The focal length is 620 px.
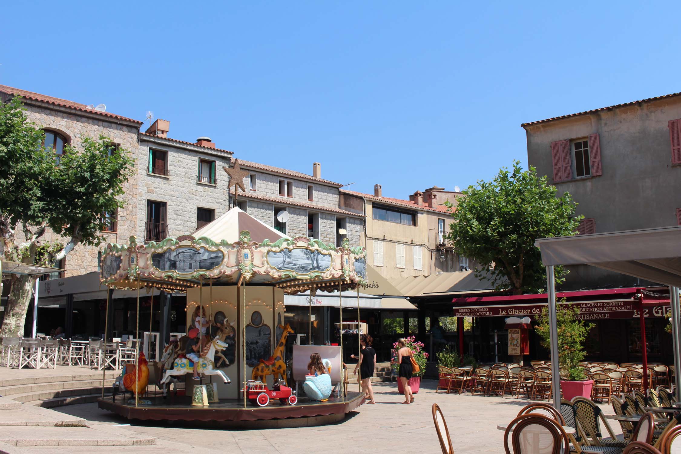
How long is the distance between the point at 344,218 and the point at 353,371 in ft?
57.3

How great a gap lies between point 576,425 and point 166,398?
9.22 m

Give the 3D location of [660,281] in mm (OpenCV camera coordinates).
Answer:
(4668, 788, 9109)

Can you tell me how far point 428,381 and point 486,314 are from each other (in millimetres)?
4073

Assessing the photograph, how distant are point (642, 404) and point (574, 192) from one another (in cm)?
1671

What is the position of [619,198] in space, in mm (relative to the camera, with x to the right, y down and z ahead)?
(10422, -1056, 23312)

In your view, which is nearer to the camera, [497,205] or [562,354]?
[562,354]

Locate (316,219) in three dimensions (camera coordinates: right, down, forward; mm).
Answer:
(-1442, -463, 37438)

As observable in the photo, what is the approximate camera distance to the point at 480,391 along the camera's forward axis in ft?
61.0

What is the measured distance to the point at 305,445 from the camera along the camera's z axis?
9711 mm

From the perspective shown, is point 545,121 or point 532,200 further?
point 545,121

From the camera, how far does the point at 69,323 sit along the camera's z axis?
24.7 m

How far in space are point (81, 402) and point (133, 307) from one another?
12675 millimetres

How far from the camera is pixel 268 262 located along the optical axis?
11852 mm

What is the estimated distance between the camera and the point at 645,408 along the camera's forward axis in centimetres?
818

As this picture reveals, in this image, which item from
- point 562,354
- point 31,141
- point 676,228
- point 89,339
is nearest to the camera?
point 676,228

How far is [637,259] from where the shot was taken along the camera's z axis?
20.0 ft

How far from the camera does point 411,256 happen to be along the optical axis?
136ft

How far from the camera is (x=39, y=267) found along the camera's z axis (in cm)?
1563

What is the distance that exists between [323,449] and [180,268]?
4407 mm

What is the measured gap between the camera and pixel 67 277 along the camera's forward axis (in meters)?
25.5

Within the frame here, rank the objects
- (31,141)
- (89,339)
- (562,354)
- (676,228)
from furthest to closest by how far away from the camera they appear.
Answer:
(89,339) > (31,141) > (562,354) > (676,228)
